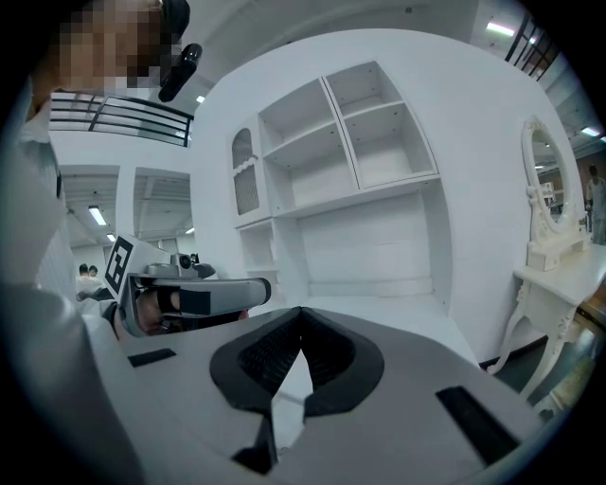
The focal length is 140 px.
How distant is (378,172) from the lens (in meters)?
0.64

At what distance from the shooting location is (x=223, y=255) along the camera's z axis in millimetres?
1310

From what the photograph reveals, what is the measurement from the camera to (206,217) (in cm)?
141.8

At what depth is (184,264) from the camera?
14.9 centimetres

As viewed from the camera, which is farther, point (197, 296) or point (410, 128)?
point (410, 128)

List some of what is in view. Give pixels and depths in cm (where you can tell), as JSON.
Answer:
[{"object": "shelf hutch", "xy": [350, 143], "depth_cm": 47.0}, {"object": "oval mirror", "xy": [544, 190]}]

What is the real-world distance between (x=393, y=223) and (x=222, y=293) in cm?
76.1

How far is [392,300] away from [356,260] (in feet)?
0.92

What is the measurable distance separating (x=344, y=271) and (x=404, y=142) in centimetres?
74.6

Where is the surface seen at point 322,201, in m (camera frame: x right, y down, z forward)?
(0.081, -0.153, 0.548)

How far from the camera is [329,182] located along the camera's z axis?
0.77 meters

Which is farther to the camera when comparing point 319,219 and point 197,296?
point 319,219

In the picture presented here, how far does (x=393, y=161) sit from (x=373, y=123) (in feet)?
0.72

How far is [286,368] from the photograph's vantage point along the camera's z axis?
0.08 metres

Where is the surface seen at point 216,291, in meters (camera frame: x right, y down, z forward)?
(-0.069, 0.041, 0.102)

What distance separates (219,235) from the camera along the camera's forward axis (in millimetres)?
1317

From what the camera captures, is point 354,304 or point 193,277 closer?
point 193,277

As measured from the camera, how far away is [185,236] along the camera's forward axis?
156.22 inches
